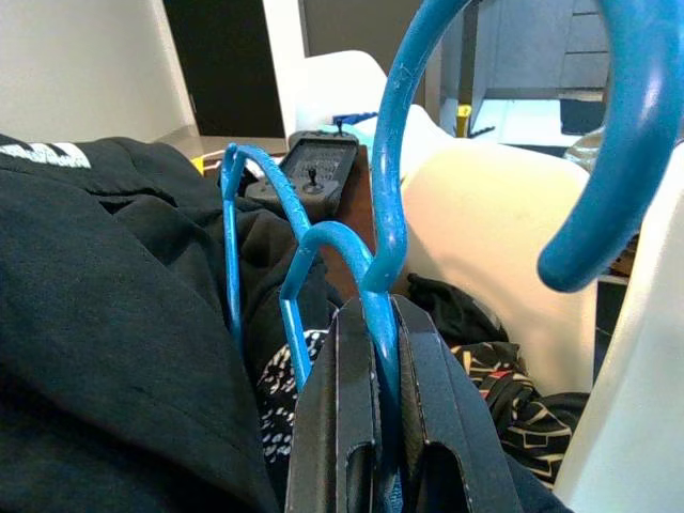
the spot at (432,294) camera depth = 23.4 in.
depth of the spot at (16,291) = 4.4 in.
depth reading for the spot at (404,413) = 2.9 in.
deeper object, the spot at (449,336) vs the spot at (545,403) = The spot at (449,336).
